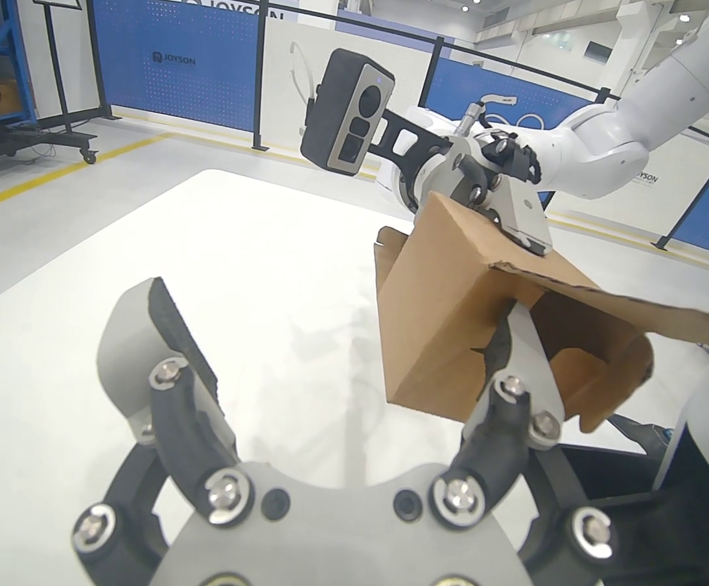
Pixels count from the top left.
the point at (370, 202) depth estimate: 2499 millimeters
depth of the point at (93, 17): 2326 millimeters
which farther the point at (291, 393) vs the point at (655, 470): the point at (655, 470)
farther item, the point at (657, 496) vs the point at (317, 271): the point at (657, 496)
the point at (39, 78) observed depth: 2045 millimeters
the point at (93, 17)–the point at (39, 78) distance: 814 millimeters
